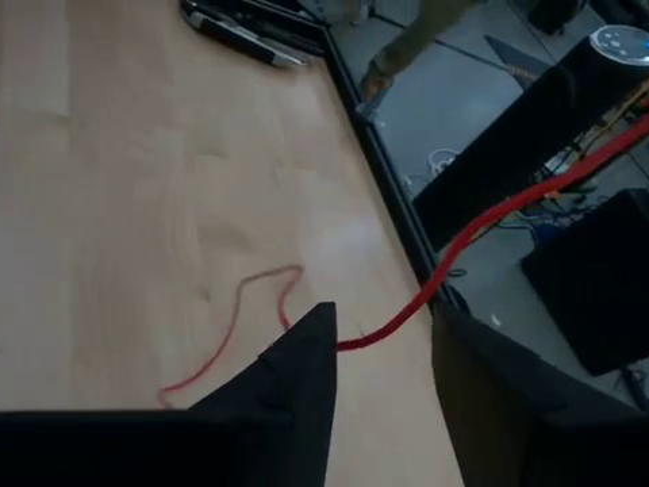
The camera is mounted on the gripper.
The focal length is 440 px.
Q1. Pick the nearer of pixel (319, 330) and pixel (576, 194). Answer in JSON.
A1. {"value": "pixel (319, 330)"}

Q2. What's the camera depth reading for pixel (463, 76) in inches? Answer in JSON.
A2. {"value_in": 124.4}

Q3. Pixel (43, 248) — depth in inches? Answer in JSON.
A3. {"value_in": 11.3}

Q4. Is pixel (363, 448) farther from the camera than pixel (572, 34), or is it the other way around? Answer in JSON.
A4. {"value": "pixel (572, 34)"}

